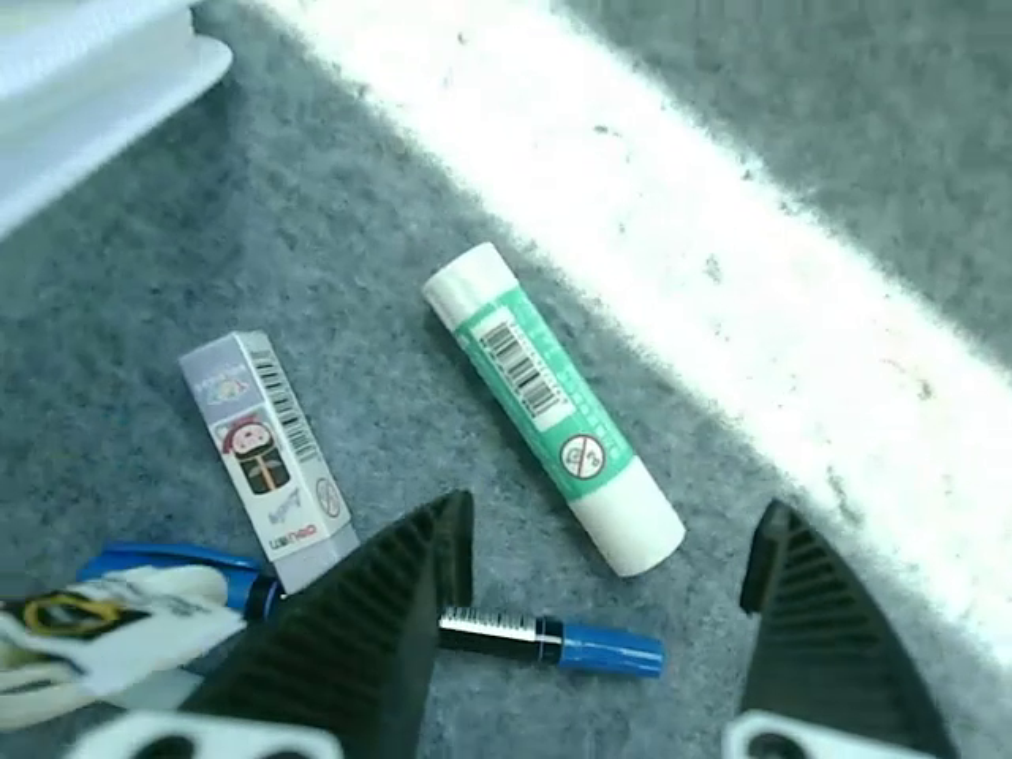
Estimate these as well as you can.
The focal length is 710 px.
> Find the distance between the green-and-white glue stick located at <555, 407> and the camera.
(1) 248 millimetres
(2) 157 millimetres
2
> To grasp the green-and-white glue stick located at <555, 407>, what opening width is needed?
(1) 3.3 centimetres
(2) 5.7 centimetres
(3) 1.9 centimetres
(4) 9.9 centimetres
3
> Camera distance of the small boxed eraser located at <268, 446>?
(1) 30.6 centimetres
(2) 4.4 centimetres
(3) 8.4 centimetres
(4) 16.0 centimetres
4
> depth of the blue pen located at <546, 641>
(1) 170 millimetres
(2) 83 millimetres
1
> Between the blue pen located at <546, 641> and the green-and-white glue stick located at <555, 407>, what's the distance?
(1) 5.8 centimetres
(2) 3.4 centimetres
1
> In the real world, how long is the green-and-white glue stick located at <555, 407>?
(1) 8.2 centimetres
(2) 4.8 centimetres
1
